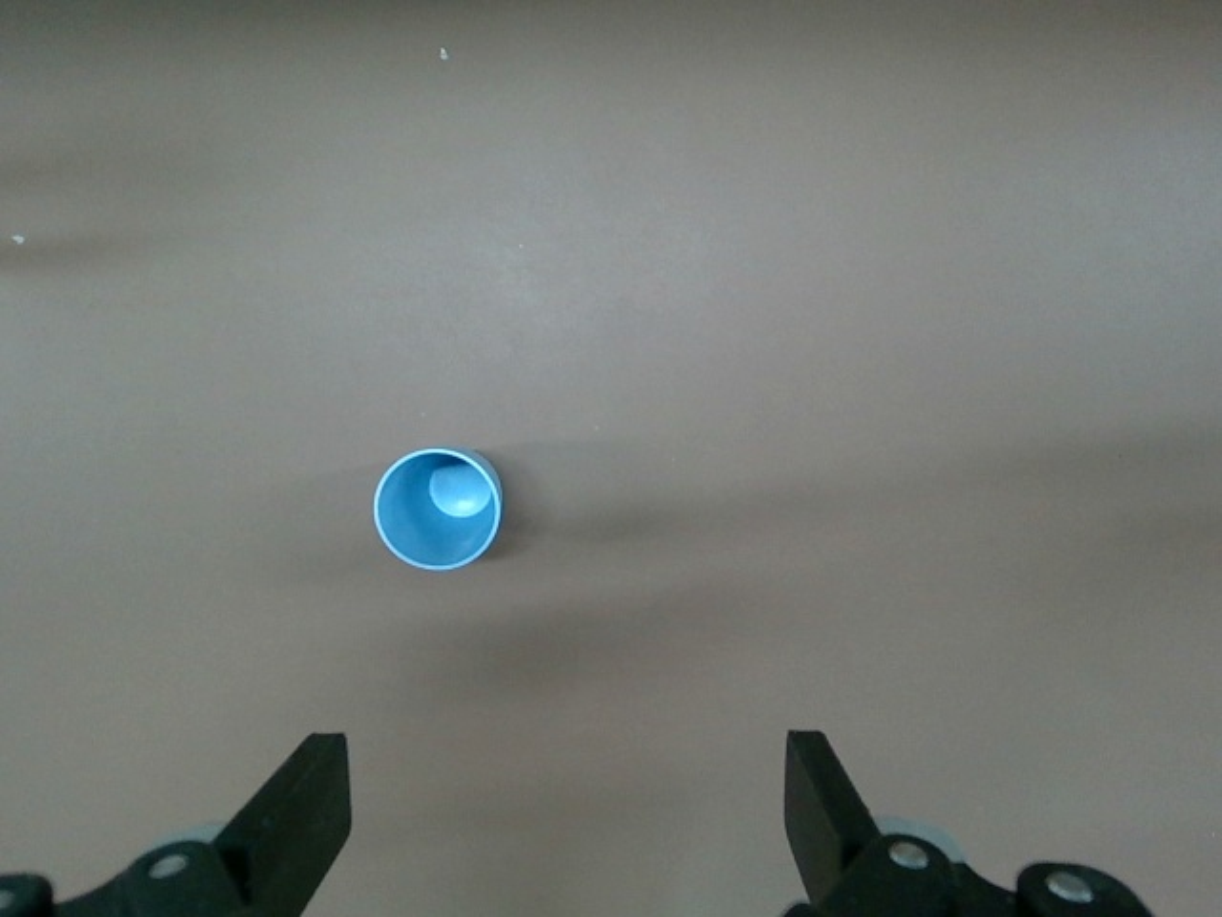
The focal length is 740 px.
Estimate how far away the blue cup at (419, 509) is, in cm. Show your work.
Physical size ≈ 9.1 cm
Edges: (373, 509), (501, 509)
Size in pixels = 501 − 373 = 128 px
Distance from the camera = focal length × physical size ÷ size in pixels = 740 × 9.1 ÷ 128 = 52.6 cm
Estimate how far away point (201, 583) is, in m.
0.565
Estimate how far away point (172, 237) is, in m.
0.524
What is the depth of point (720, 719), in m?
0.605
